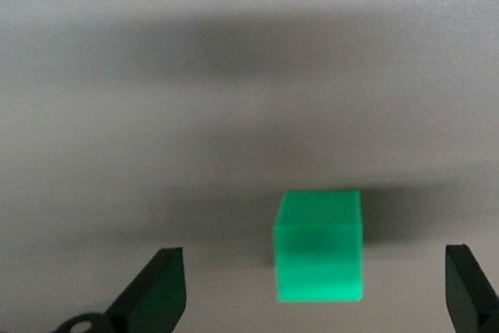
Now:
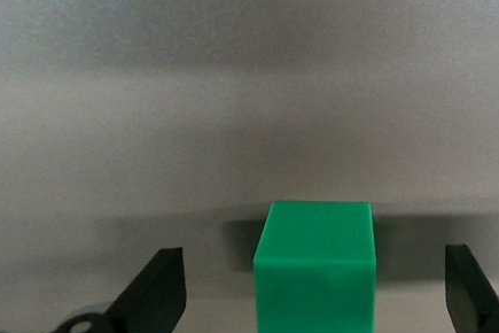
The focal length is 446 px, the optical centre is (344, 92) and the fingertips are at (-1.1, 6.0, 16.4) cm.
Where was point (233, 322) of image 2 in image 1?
[256, 278]
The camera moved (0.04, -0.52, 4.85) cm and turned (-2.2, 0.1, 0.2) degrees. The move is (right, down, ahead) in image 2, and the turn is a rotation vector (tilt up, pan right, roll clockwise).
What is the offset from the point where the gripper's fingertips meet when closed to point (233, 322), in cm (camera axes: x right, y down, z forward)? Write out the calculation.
Same point in image 1: (256, 278)
Lens distortion: small
Without the rotation = (256, 278) rotated by (2.2, -0.1, -0.2) degrees = (257, 259)
Disparity in y = 259 - 322 = -63 px
Pixels from centre = 259 - 92 = 167 px
Depth = (focal length × move down - pixels from centre × move ahead) / disparity = (446 × (-0.52) - 167 × 4.85) / (-63) = (-231.92 - 809.95) / (-63) = -1041.87 / (-63) = 16.5 cm
Right of the camera = (x - centre x) × depth / focal length = (233 - 344) × 16.5 / 446 = -4.1 cm
Down from the camera = (y - centre y) × depth / focal length = (322 - 92) × 16.5 / 446 = 8.5 cm
Offset = (right, down, depth) - fingertips = (-4.1, 8.5, 16.5) - (-1.1, 6.0, 16.4) = (-3.0, 2.5, 0.1) cm
Between the fingers? no
